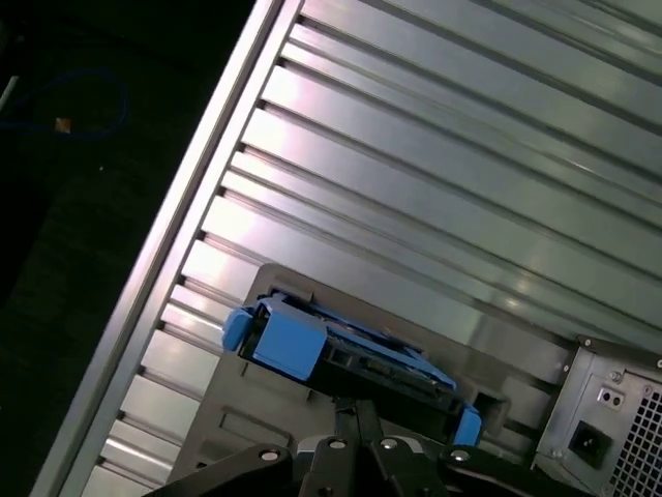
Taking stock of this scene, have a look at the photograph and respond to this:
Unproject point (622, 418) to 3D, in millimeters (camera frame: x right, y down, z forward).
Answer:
(201, 114, 280)

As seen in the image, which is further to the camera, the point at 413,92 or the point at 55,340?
the point at 55,340

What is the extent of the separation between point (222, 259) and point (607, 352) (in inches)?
11.99

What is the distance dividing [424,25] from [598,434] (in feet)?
1.136

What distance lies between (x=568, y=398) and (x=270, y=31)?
0.388m

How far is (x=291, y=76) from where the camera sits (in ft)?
1.116

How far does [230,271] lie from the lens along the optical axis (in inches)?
13.13

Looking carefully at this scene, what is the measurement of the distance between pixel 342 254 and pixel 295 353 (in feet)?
0.555

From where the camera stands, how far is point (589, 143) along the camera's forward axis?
0.344 m

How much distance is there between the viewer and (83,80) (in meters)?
1.163

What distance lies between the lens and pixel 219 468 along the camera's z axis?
98mm

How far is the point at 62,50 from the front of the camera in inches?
45.66

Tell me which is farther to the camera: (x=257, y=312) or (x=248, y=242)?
(x=248, y=242)

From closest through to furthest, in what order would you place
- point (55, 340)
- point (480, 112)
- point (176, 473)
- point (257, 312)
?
point (257, 312)
point (176, 473)
point (480, 112)
point (55, 340)

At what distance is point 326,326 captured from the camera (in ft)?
0.672

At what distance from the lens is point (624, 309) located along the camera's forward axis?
0.340m

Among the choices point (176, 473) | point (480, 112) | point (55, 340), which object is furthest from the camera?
point (55, 340)

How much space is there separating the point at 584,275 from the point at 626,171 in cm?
9.7

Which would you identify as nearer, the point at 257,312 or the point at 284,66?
the point at 257,312

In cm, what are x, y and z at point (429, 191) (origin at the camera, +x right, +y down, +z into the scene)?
(8.2, -5.2, 33.9)

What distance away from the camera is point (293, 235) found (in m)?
0.336

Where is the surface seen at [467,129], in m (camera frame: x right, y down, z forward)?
(0.114, -0.104, 0.342)

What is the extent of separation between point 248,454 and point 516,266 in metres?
0.297
